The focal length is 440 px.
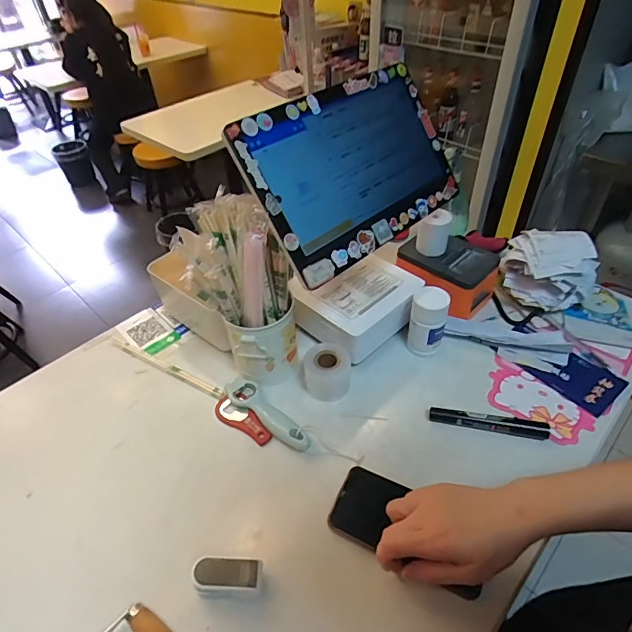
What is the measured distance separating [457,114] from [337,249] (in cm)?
141.5

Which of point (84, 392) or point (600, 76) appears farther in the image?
point (600, 76)

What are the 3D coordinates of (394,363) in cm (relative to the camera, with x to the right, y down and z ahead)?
(11.1, 6.7, 61.5)

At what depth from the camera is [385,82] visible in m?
0.54

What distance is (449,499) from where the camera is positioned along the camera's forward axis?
0.40m

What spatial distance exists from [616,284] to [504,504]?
1.45m

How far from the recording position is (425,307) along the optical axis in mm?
576

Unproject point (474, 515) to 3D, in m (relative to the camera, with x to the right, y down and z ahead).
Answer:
(0.138, 0.174, 0.382)

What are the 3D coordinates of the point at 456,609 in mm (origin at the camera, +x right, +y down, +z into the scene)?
(133, 278, 414)

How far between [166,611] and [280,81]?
2351 mm

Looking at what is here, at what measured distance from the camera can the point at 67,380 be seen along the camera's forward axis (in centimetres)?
62.9

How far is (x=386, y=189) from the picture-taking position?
53.8 centimetres

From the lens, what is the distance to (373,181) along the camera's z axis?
52.7 cm

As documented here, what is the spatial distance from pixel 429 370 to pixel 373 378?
8.2cm

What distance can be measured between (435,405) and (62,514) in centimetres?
45.9

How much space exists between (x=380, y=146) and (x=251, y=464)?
415 millimetres

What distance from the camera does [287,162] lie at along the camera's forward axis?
1.517ft

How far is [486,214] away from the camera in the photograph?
1899 mm

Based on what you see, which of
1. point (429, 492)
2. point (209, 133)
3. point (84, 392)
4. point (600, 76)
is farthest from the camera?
point (209, 133)

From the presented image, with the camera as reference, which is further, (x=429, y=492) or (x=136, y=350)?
(x=136, y=350)

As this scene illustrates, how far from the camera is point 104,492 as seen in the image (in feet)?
1.66

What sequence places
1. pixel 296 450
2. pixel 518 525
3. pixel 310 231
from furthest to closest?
pixel 296 450
pixel 310 231
pixel 518 525

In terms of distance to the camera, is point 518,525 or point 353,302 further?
point 353,302
